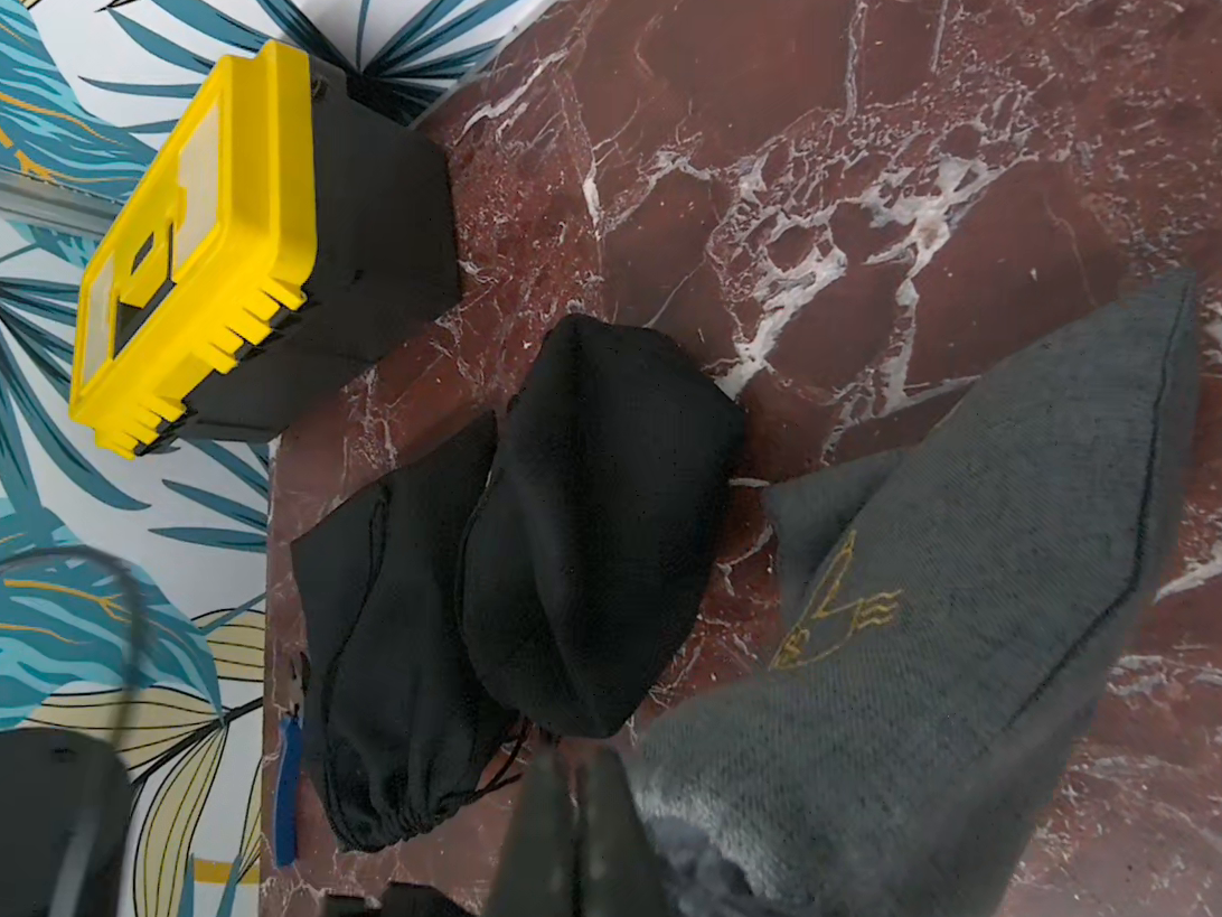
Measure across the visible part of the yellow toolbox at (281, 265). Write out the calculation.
Real span ≈ 31.9 cm
Opposite edges: (168, 440), (379, 115)
Span in pixels = √((379 - 168)² + (440 - 115)²) = 387 px
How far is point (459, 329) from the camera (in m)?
0.581
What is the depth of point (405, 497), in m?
0.474
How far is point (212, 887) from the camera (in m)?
0.694
